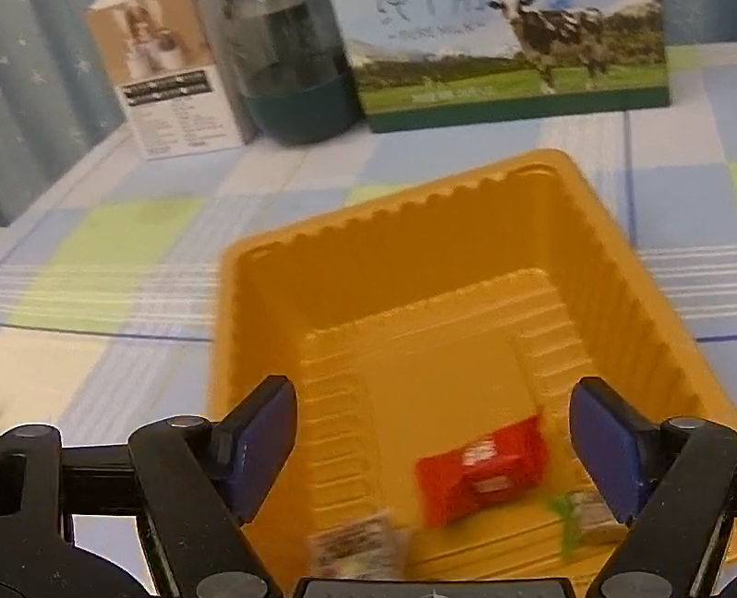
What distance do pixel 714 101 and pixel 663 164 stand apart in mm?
108

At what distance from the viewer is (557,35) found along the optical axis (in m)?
0.515

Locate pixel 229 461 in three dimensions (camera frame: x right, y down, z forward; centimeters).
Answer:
(-2.1, 2.4, 9.9)

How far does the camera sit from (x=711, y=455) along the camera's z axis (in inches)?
3.22

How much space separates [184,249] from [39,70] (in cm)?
65.3

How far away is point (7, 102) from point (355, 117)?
0.847 metres

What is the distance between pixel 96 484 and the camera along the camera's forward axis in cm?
8.7

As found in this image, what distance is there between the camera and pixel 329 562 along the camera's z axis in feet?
0.904

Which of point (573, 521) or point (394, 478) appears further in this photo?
point (394, 478)

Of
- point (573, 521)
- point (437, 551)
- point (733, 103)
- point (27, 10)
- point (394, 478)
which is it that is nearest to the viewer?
point (573, 521)

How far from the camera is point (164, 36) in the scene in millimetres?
628

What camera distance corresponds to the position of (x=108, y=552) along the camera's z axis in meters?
0.350

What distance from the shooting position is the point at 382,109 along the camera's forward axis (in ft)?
2.003

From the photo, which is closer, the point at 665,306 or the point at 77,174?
the point at 665,306

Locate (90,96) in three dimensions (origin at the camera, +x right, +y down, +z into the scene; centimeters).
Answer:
(-45.5, -31.5, 102.5)

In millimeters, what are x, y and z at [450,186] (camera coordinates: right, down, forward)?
(48, -66, 401)

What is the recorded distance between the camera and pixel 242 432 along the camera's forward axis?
10.7 centimetres

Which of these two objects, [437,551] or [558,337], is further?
[558,337]

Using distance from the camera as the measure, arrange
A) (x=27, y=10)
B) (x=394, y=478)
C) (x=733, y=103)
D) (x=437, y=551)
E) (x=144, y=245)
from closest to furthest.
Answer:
(x=437, y=551) → (x=394, y=478) → (x=733, y=103) → (x=144, y=245) → (x=27, y=10)

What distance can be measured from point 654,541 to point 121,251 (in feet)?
1.953

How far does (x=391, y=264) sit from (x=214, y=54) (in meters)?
0.345

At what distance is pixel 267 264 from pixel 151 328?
0.141 meters

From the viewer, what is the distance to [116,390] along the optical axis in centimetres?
45.9
